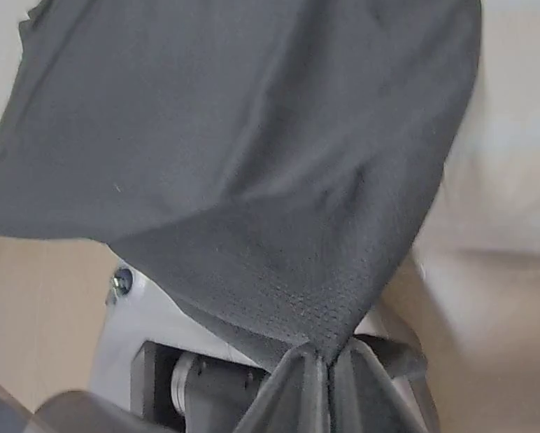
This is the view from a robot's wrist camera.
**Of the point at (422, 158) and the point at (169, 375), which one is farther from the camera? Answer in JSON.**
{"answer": "point at (169, 375)"}

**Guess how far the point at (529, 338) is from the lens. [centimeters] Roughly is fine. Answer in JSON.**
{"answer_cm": 44}

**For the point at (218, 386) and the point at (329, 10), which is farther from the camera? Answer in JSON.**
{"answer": "point at (218, 386)"}

